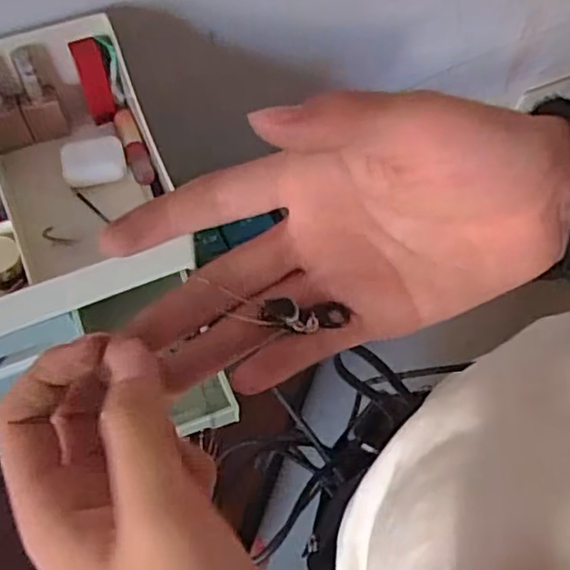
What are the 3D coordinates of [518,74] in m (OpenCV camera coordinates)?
(0.317, -0.286, 0.852)

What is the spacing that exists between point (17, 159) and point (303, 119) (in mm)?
436

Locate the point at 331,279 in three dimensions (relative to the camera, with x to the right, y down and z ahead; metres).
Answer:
(0.017, -0.002, 0.228)

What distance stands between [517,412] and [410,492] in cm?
8.6

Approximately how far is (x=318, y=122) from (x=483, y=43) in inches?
26.50

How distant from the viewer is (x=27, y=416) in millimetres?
201

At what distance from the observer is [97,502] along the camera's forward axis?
193mm

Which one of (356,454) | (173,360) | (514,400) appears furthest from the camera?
(356,454)

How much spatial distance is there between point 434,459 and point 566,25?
2.326 feet

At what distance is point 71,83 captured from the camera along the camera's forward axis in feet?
1.731

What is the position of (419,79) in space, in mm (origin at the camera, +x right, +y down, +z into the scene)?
(163, -249, 761)

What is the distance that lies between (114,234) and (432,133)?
11.1 cm

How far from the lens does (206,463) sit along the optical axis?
0.236m

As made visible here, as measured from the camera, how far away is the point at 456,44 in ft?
2.434

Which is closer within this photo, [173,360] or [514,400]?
[173,360]

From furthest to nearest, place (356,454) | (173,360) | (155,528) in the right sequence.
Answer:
(356,454)
(173,360)
(155,528)

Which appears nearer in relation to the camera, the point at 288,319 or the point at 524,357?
the point at 288,319

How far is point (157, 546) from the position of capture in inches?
6.48

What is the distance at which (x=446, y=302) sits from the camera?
0.232 m

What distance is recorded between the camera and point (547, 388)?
0.887 feet

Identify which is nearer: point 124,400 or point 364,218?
point 124,400

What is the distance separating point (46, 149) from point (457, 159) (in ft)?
1.460

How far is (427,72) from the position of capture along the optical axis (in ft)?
2.498
